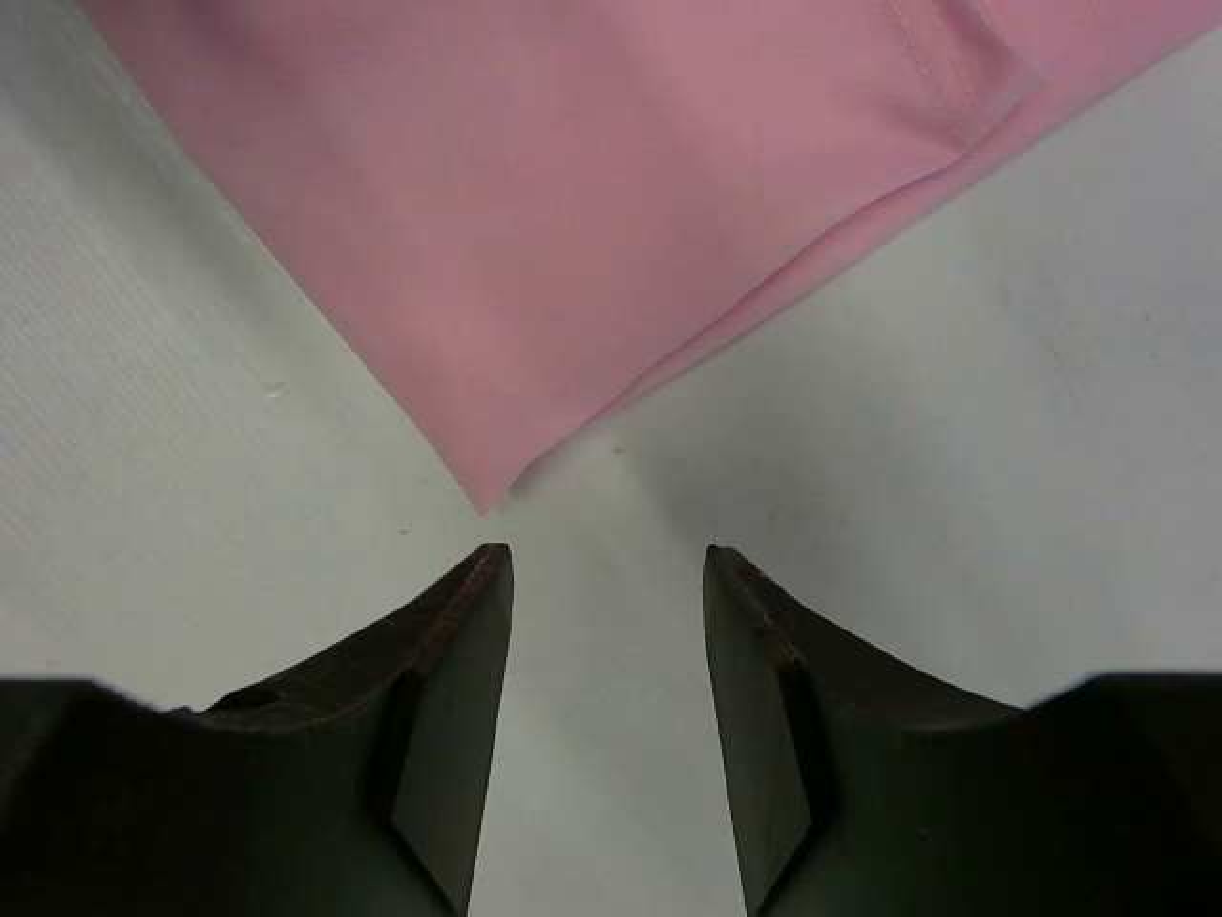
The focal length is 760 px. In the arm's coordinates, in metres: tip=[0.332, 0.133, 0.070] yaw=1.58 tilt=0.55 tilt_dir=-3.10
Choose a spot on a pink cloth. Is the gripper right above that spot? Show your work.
Pink cloth: at (537, 201)
Spot straight below the gripper: (613, 454)
Error right in the picture ≈ -0.018 m
Error up in the picture ≈ 0.069 m
Picture right, in the arm's axes = (cos(yaw), sin(yaw)) = (cos(1.58), sin(1.58)) = (-0.009, 1.000)
Picture up, in the arm's axes = (-sin(yaw), cos(yaw)) = (-1.000, -0.009)
Move = error right × picture right + error up × picture up = -0.018 × (-0.009, 1.000) + 0.069 × (-1.000, -0.009) = (-0.069, -0.019) m
Goal = tip + move = (0.332, 0.133) + (-0.069, -0.019) = (0.263, 0.114) m
Length of the move = √((-0.069)² + (-0.019)²) = 0.072 m
Lined up (within 0.02 m)? 0.072 ≥ 0.02, so no
